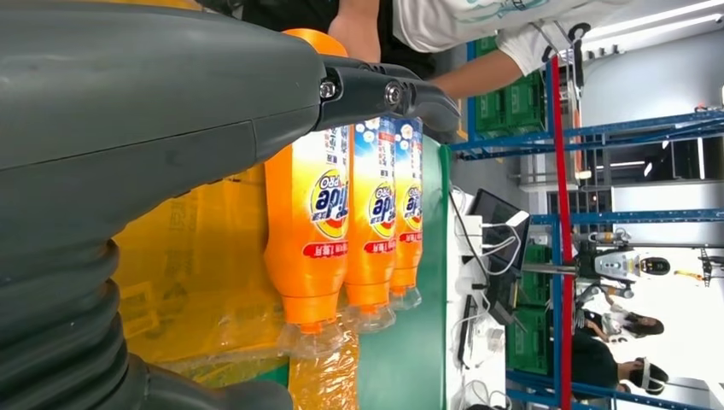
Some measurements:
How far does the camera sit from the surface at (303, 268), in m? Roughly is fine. 0.33 m from the camera.
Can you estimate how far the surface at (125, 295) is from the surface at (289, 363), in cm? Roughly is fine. Somewhere around 19 cm.
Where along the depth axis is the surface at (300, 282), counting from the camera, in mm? 329 mm from the camera.
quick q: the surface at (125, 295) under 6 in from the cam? No.
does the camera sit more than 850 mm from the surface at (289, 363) No.
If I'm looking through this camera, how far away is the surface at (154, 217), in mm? The surface at (154, 217) sits about 270 mm away.
